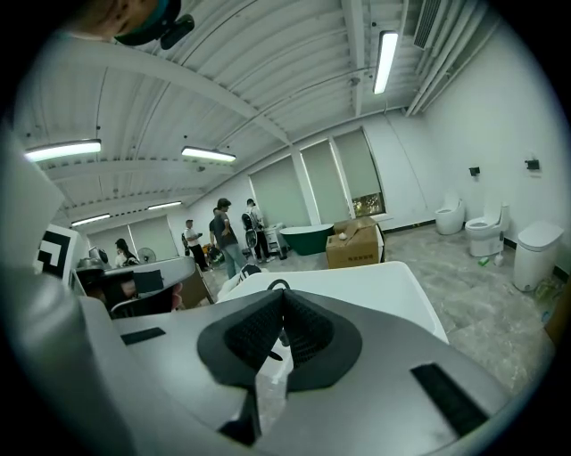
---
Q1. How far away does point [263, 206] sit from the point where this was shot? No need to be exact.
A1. 396 cm.

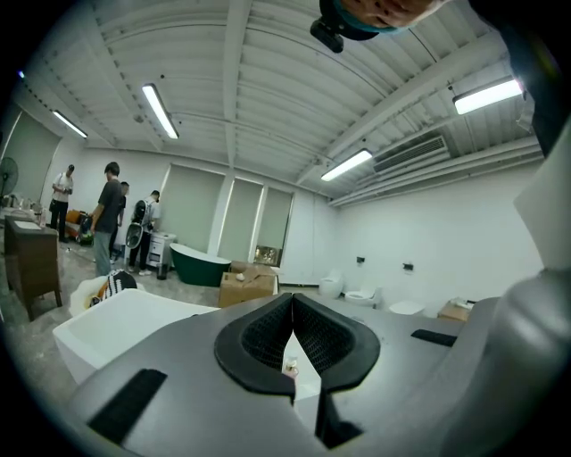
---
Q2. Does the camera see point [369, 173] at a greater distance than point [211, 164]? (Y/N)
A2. N.

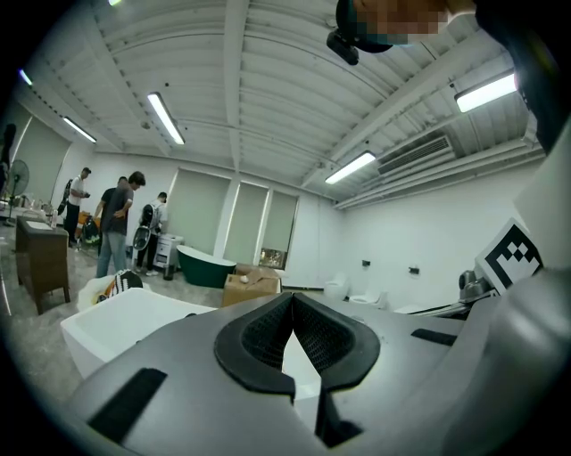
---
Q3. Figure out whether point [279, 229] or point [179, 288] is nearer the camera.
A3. Point [179, 288].

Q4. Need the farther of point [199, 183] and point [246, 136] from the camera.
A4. Point [199, 183].

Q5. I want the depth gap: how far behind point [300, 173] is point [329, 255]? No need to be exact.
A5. 61 cm.

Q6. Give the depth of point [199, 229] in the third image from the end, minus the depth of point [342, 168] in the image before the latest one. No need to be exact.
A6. 313 cm.

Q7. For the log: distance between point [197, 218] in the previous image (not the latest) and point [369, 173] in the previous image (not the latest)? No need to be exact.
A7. 395 cm.

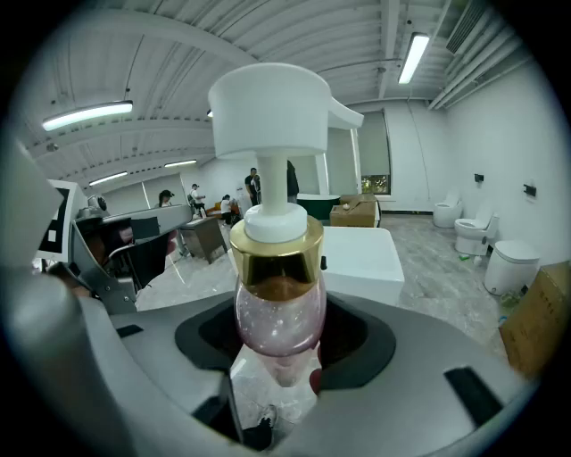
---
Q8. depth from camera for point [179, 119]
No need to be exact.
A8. 178 cm.

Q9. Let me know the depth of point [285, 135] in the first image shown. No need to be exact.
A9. 273 cm.

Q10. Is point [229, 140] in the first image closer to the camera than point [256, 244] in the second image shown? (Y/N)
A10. Y.

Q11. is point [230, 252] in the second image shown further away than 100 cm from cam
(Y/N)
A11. Y.

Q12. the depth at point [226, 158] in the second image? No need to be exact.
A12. 273 cm.

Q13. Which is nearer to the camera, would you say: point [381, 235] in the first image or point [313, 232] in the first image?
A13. Point [381, 235] in the first image.

